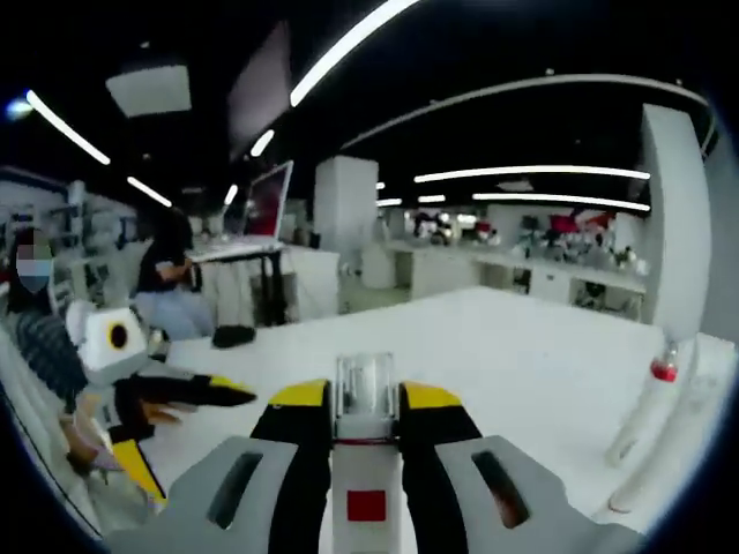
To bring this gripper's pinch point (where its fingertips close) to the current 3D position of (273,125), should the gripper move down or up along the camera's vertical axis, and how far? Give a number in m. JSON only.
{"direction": "up", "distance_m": 0.467}

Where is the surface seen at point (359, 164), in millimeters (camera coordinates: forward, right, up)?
(4402, -151, 2162)

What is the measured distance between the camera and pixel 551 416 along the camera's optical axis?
0.740ft

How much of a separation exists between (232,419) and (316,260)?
72.97 inches

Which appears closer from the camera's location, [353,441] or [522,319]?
[353,441]

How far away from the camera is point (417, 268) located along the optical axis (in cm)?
304.3

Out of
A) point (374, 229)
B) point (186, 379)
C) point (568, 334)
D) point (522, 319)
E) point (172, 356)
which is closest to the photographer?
point (186, 379)

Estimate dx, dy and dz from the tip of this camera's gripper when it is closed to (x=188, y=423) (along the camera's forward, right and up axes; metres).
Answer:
(0.077, -0.237, -0.130)

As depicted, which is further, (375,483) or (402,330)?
(402,330)

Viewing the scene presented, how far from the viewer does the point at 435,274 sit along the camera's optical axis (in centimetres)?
282.5

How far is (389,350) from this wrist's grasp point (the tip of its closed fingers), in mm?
347

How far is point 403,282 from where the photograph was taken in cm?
395.6

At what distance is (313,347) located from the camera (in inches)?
18.24

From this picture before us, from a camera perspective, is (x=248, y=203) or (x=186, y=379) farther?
(x=248, y=203)

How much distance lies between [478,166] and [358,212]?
2.55m

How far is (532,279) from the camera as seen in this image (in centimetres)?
189.5

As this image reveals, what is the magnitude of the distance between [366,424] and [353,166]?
4.81 meters

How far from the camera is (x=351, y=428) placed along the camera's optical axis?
0.283 ft

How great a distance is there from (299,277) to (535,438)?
6.412ft

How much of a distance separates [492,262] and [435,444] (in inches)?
104.14

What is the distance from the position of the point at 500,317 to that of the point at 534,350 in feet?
0.70

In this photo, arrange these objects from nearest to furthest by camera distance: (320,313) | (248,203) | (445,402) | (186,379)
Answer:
(445,402) → (186,379) → (248,203) → (320,313)

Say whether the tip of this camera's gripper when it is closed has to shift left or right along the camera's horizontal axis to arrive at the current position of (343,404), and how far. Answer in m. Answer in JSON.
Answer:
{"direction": "left", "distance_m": 0.021}

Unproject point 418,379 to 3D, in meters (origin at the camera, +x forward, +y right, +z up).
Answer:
(0.362, 0.082, -0.165)

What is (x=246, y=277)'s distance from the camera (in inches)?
63.52

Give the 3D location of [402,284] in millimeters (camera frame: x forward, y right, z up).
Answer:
(3963, 566, -134)

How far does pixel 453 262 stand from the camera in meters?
2.65
